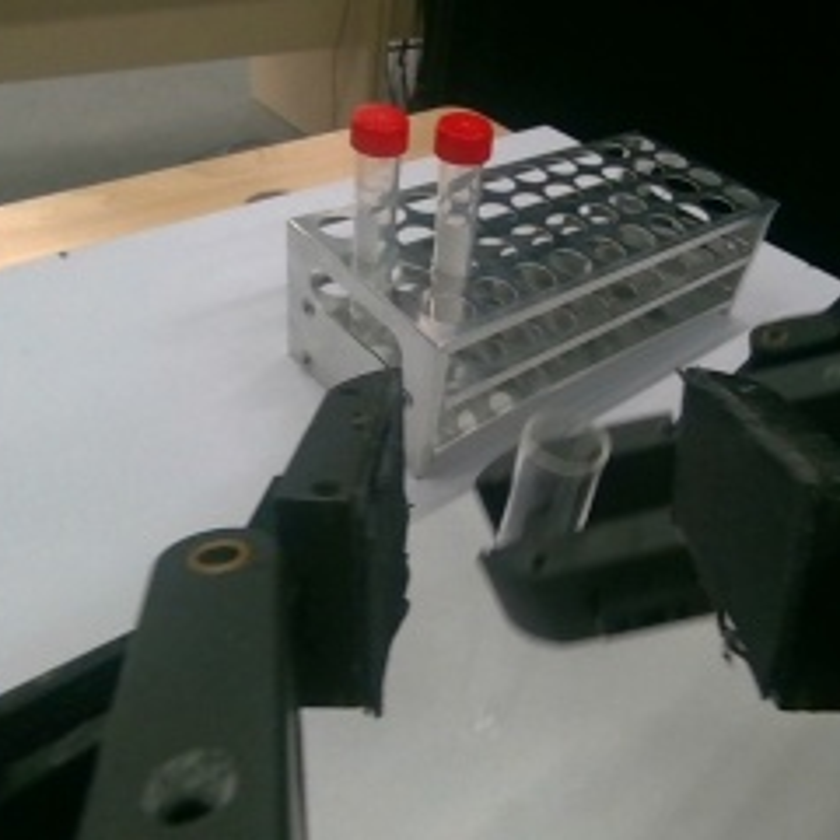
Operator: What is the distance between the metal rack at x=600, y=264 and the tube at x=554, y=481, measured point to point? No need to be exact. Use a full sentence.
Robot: From the metal rack at x=600, y=264 to the tube at x=554, y=481 it is 22 centimetres.
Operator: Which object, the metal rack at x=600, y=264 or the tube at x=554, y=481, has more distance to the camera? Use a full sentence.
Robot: For the metal rack at x=600, y=264 versus the tube at x=554, y=481, the deeper object is the metal rack.
